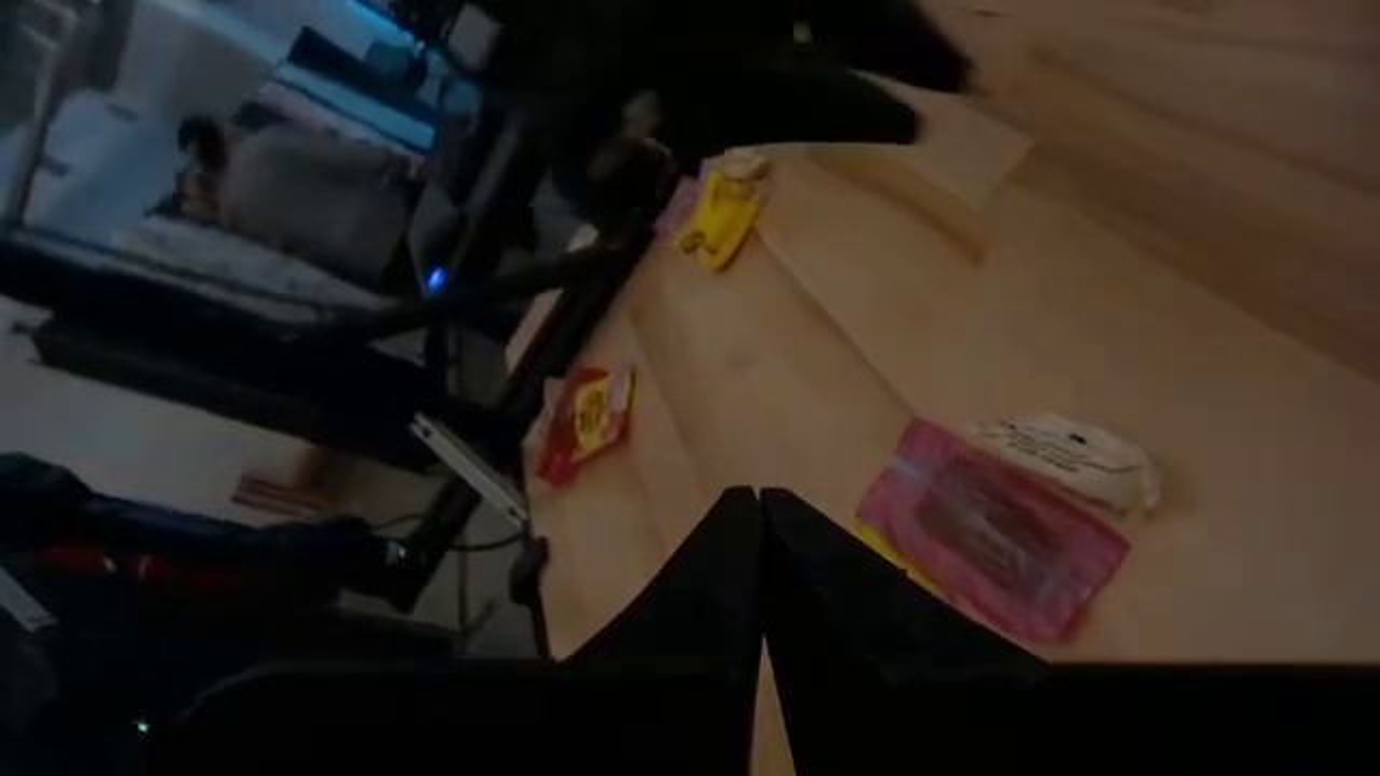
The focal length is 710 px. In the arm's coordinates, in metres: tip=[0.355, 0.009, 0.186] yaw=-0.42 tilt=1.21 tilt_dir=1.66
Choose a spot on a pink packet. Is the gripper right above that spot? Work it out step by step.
Pink packet: pixel (1014, 550)
Going straight down, the gripper lands at: (1252, 680)
Offset right in the picture ≈ -0.059 m
Offset up in the picture ≈ 0.058 m
Picture right, in the arm's axes = (cos(yaw), sin(yaw)) = (cos(-0.42), sin(-0.42)) = (0.913, -0.408)
Picture up, in the arm's axes = (-sin(yaw), cos(yaw)) = (0.408, 0.913)
Move = offset right × picture right + offset up × picture up = -0.059 × (0.913, -0.408) + 0.058 × (0.408, 0.913) = (-0.030, 0.077) m
Target = tip + move = (0.355, 0.009) + (-0.030, 0.077) = (0.325, 0.086) m
Length of the move = √((-0.030)² + 0.077²) = 0.083 m
Lined up (within 0.02 m)? 0.083 ≥ 0.02, so no
